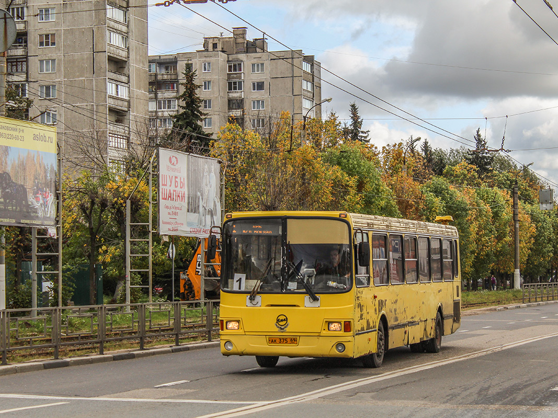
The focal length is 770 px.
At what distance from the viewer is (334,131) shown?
48.9m

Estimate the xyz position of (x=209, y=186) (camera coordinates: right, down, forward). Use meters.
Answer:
(-2.39, -0.79, 26.80)

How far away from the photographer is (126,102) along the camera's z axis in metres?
64.8

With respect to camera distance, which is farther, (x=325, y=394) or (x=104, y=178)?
(x=104, y=178)

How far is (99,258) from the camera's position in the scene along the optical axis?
3979 centimetres

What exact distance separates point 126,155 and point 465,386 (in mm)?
52284

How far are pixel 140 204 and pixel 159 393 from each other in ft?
84.7

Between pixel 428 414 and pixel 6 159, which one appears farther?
pixel 6 159

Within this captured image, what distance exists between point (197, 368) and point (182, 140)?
141 feet

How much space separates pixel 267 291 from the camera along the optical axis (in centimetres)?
1298

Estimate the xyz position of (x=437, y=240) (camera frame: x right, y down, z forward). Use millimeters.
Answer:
(3739, 747, 18172)

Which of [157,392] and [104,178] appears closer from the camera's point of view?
[157,392]

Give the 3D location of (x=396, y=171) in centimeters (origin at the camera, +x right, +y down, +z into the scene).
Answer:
(772, -250, 5081)

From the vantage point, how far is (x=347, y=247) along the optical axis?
42.5 feet

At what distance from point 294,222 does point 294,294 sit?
1221 millimetres

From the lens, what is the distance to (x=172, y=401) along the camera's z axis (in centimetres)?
1016

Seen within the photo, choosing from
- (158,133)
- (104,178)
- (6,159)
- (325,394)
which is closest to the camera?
(325,394)

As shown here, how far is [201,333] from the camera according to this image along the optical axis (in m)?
21.0

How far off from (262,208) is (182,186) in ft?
37.8

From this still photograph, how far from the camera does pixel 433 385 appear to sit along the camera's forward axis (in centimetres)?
1152

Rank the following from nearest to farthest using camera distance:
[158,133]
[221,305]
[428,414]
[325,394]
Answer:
[428,414] < [325,394] < [221,305] < [158,133]

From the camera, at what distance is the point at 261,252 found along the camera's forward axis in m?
13.1

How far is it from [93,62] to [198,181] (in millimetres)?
40049
